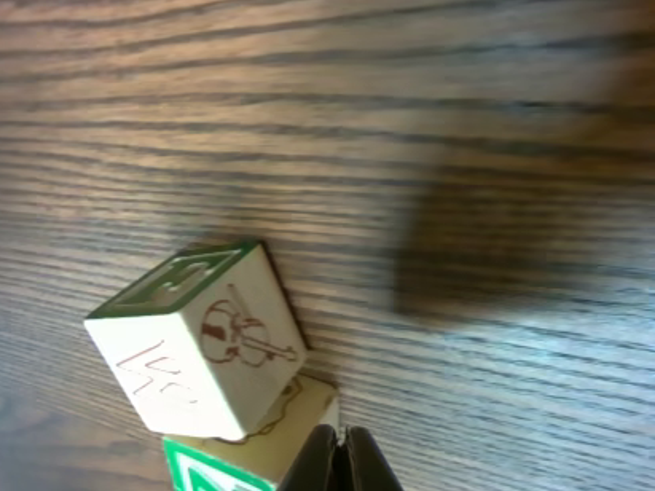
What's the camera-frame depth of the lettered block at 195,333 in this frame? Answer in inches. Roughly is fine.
About 4 inches
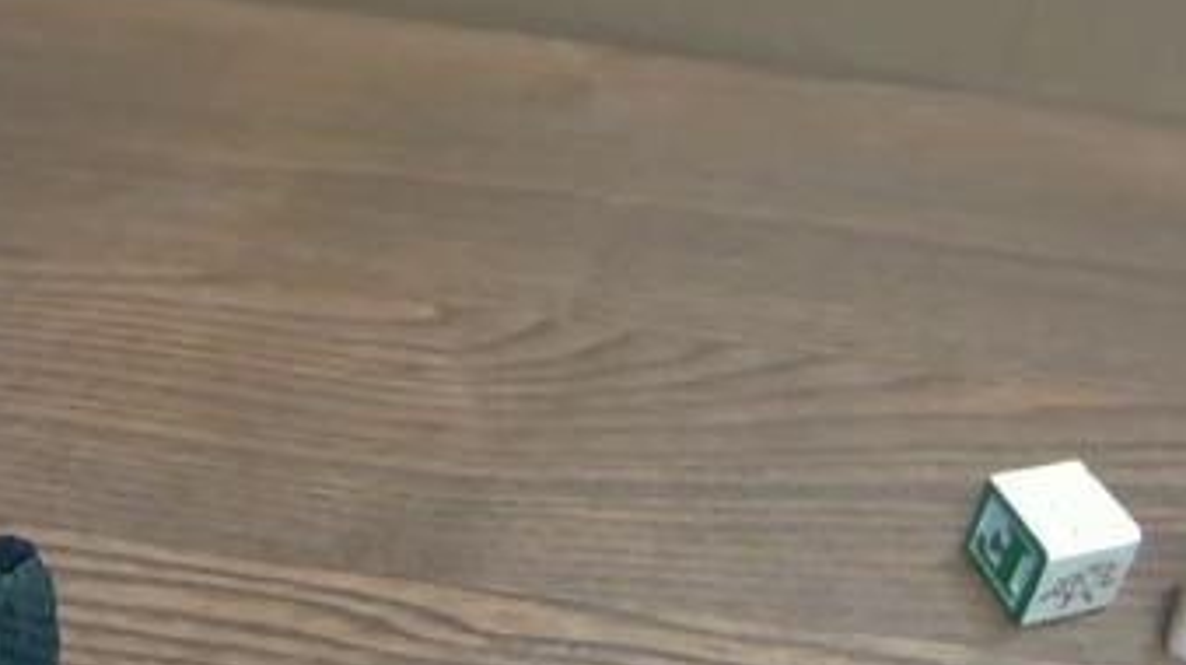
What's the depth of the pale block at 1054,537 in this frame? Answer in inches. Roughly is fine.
About 12 inches
